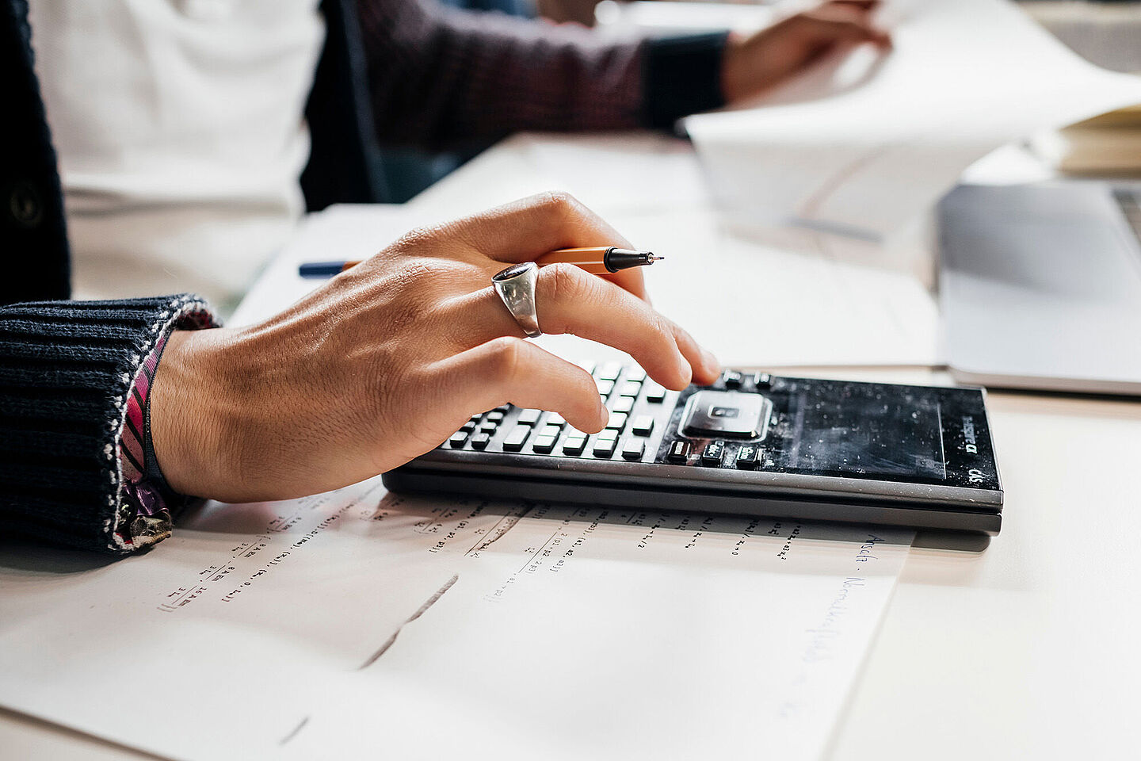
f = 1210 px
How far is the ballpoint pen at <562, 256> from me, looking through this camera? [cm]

40.4 cm.

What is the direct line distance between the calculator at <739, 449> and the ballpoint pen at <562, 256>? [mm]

91 mm.

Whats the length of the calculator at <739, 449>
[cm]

18.6 cm.

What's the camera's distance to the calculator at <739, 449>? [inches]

14.5 in.

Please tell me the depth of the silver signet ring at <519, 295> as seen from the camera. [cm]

37.4 cm.

